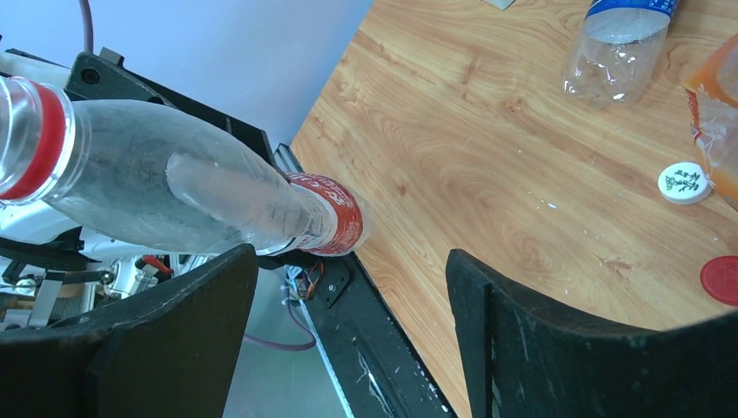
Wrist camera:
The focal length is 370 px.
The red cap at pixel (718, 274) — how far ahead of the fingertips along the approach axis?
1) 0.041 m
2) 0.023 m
1
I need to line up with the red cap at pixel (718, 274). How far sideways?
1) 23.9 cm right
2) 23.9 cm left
1
